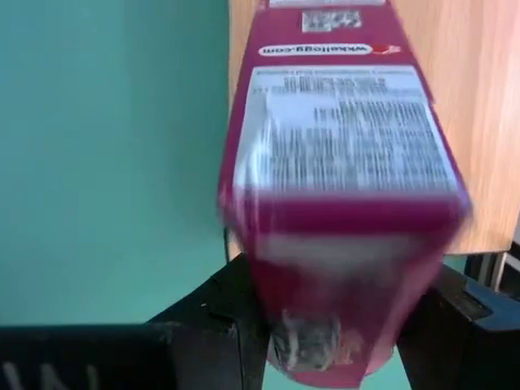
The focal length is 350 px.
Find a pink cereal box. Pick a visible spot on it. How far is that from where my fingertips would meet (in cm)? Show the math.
Where the fingertips would meet: pixel (335, 256), depth ~ 10.9 cm
Pink cereal box: pixel (343, 163), depth ~ 5.9 cm
Ahead = object depth - fingertip depth = 5.9 - 10.9 = -5.0 cm
Right of the fingertips ~ -0.3 cm
Down from the fingertips ~ -2.4 cm
Straight-line distance = sqrt(ahead**2 + right**2 + down**2) = sqrt((-5.0)**2 + (-0.3)**2 + (-2.4)**2) = 5.6 cm
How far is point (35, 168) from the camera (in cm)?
20.4
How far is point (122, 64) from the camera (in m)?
0.20
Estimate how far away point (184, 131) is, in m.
0.22
